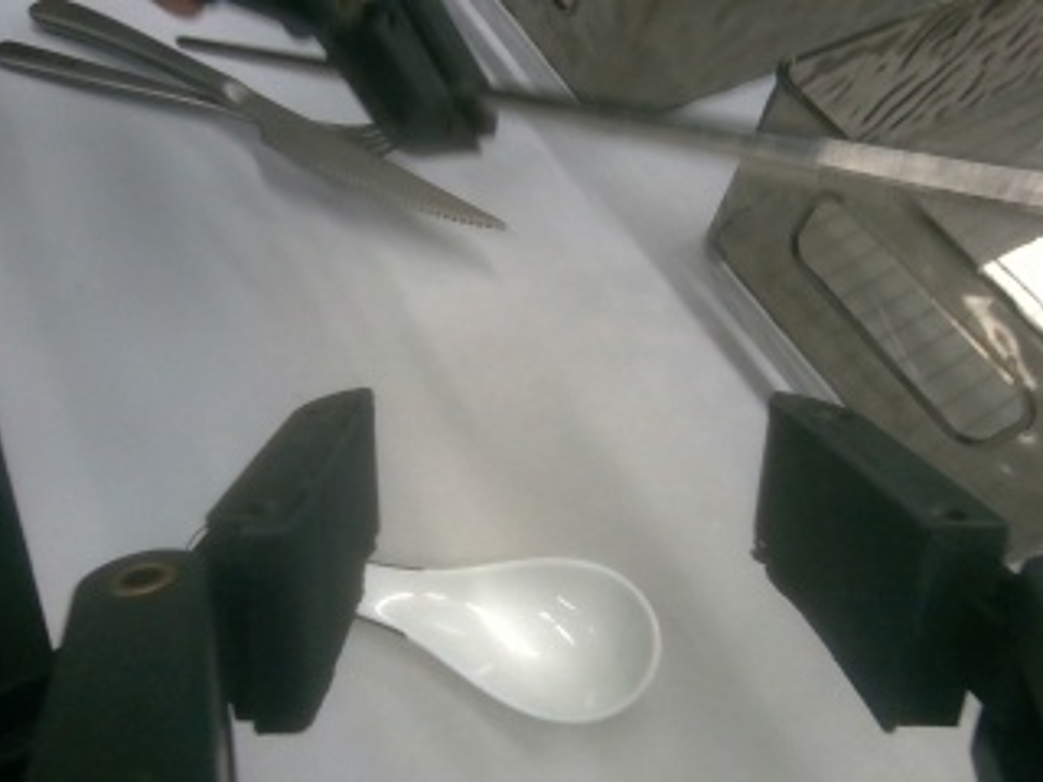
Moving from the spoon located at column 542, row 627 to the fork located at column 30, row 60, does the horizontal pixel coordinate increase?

no

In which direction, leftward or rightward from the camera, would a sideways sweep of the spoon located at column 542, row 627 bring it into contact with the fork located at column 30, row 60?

leftward

